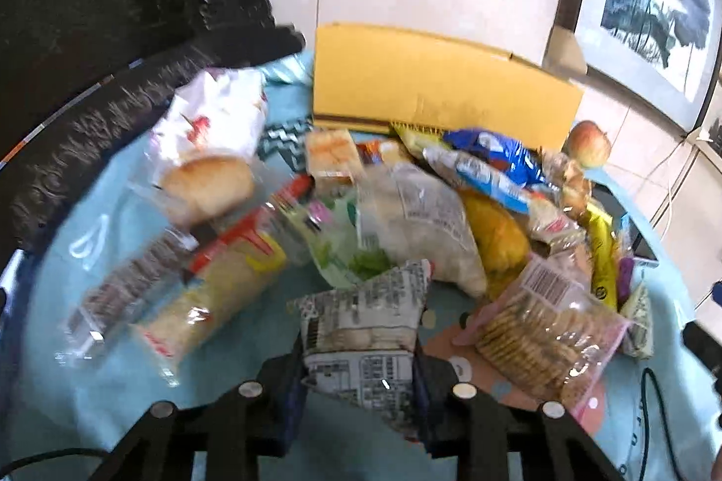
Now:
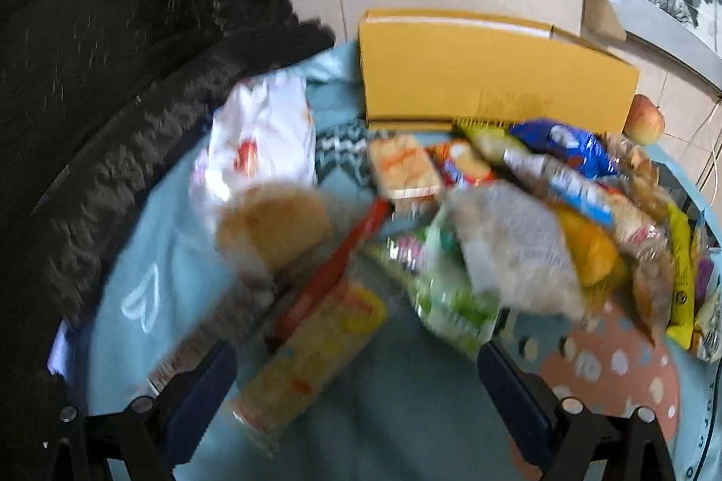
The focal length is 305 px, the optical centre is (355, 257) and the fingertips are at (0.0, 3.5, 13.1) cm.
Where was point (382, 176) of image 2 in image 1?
[311, 159]
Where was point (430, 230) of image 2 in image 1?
[339, 201]
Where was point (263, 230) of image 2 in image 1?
[196, 182]
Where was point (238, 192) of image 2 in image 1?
[183, 153]
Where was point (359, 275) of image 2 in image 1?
[268, 226]
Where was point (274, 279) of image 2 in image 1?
[200, 227]
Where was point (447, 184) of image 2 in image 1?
[365, 166]
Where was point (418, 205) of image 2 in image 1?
[339, 186]
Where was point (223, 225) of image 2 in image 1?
[166, 178]
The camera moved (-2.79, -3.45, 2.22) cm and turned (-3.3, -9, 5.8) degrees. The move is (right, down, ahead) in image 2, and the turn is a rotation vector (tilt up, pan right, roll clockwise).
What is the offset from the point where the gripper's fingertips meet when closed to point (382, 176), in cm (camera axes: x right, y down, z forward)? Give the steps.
In image 1: (311, 159)
Lens distortion: too large to triangulate
Depth ≈ 22.5 cm
Right of the camera ≈ 2.1 cm
Down from the camera ≈ -6.1 cm
From the fingertips = (right, down, depth) − fingertips = (2.1, -6.1, 22.5) − (0.0, 3.5, 13.1) = (2.1, -9.6, 9.4) cm
Is that point where the fingertips would close? no
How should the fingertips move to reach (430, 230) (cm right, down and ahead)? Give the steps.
In image 1: (339, 201)
Lens distortion: small
With the camera's turn undone = (339, 201) rotated by (3.3, 9, -5.8) degrees = (380, 182)
Shift in x = 380 − 430 = -50 px
Pixels from centre = 380 − 355 = 25 px
Depth = (focal length × move right − pixels from centre × move ahead) / shift = (305 × (-2.79) − 25 × 2.22) / (-50) = (-850.95 − 55.5) / (-50) = -906.45 / (-50) = 18.1 cm
Right of the camera = (x − centre x) × depth / focal length = (430 − 355) × 18.1 / 305 = 4.5 cm
Down from the camera = (y − centre y) × depth / focal length = (230 − 257) × 18.1 / 305 = -1.6 cm
From the fingertips = (right, down, depth) − fingertips = (4.5, -1.6, 18.1) − (0.0, 3.5, 13.1) = (4.5, -5.1, 5.0) cm
Is that point where the fingertips would close? no
